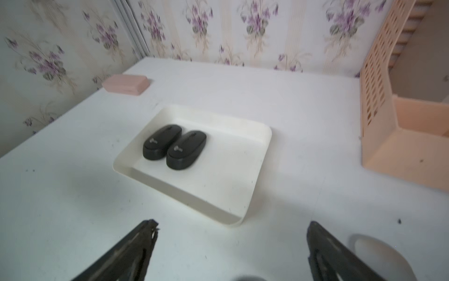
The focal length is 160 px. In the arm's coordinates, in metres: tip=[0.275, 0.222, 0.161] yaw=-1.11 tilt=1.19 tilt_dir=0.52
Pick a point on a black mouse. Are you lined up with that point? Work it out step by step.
Black mouse: at (184, 150)
Spot straight below the gripper: (243, 262)
Error right in the image ≈ -0.102 m
Error up in the image ≈ 0.163 m
Image right, in the arm's axes = (cos(yaw), sin(yaw)) = (cos(-1.11), sin(-1.11)) = (0.445, -0.896)
Image up, in the arm's axes = (-sin(yaw), cos(yaw)) = (0.896, 0.445)
Move = error right · image right + error up · image up = -0.102 · (0.445, -0.896) + 0.163 · (0.896, 0.445) = (0.101, 0.164) m
Target = tip + move = (0.275, 0.222) + (0.101, 0.164) = (0.376, 0.386) m
Distance to move = √(0.101² + 0.164²) = 0.193 m
Lined up (within 0.02 m)? 0.193 ≥ 0.02, so no
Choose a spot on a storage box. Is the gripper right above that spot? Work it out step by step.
Storage box: at (395, 126)
Spot straight below the gripper: (243, 262)
Error right in the image ≈ 0.208 m
Error up in the image ≈ 0.122 m
Image right, in the arm's axes = (cos(yaw), sin(yaw)) = (cos(-1.11), sin(-1.11)) = (0.445, -0.896)
Image up, in the arm's axes = (-sin(yaw), cos(yaw)) = (0.896, 0.445)
Move = error right · image right + error up · image up = 0.208 · (0.445, -0.896) + 0.122 · (0.896, 0.445) = (0.202, -0.132) m
Target = tip + move = (0.275, 0.222) + (0.202, -0.132) = (0.477, 0.090) m
Distance to move = √(0.202² + (-0.132)²) = 0.241 m
Lined up (within 0.02 m)? 0.241 ≥ 0.02, so no
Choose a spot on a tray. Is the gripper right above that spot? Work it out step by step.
Tray: at (214, 186)
Spot straight below the gripper: (243, 262)
Error right in the image ≈ -0.046 m
Error up in the image ≈ 0.105 m
Image right, in the arm's axes = (cos(yaw), sin(yaw)) = (cos(-1.11), sin(-1.11)) = (0.445, -0.896)
Image up, in the arm's axes = (-sin(yaw), cos(yaw)) = (0.896, 0.445)
Move = error right · image right + error up · image up = -0.046 · (0.445, -0.896) + 0.105 · (0.896, 0.445) = (0.074, 0.088) m
Target = tip + move = (0.275, 0.222) + (0.074, 0.088) = (0.349, 0.310) m
Distance to move = √(0.074² + 0.088²) = 0.115 m
Lined up (within 0.02 m)? 0.115 ≥ 0.02, so no
